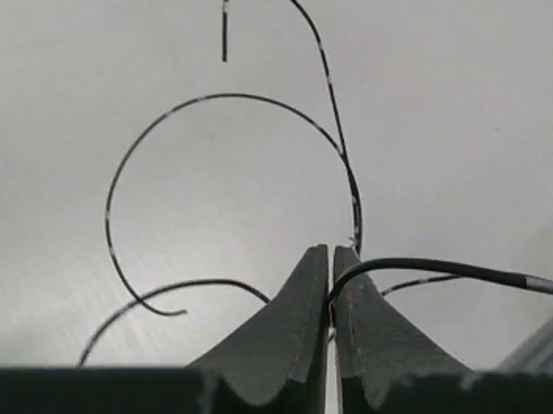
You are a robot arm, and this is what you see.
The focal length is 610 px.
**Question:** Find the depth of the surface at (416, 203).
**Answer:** Maybe 50.6 centimetres.

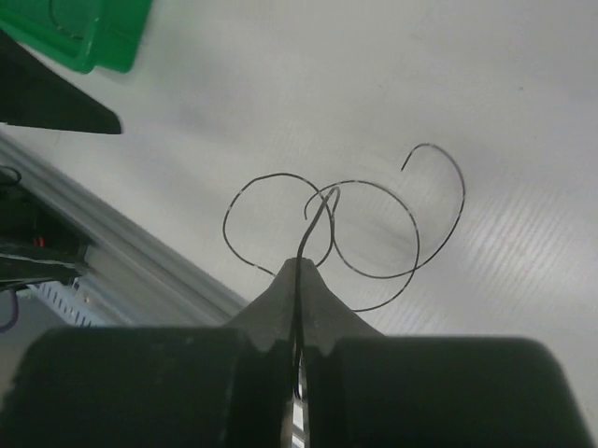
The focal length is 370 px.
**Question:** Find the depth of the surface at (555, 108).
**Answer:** Maybe 24.9 centimetres.

